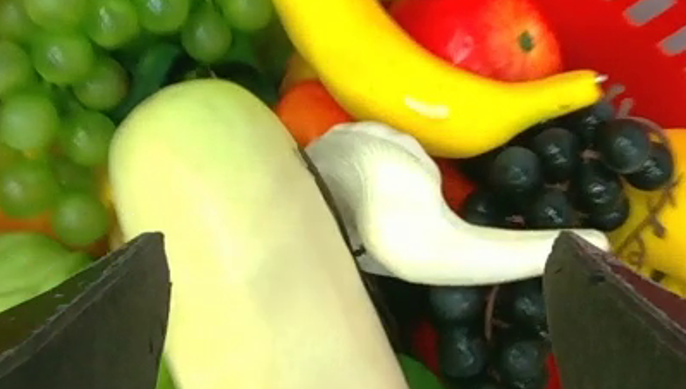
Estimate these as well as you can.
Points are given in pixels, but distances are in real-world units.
1. Now find how far pixel (42, 274) is from pixel (169, 74). Tell me briefly.
That's roughly 8 centimeters.
2. Now find how far pixel (334, 384) is from pixel (458, 357). Tell me briefly.
That's roughly 6 centimeters.
3. Now find how far pixel (119, 321) is from pixel (399, 178). Tell me briefly.
That's roughly 13 centimeters.
4. What's the camera's distance to pixel (42, 274)? Tell me briefly.
It's about 22 centimeters away.
5. What depth would a depth sensor at the camera report for pixel (6, 42)? Tell me briefly.
23 centimeters.
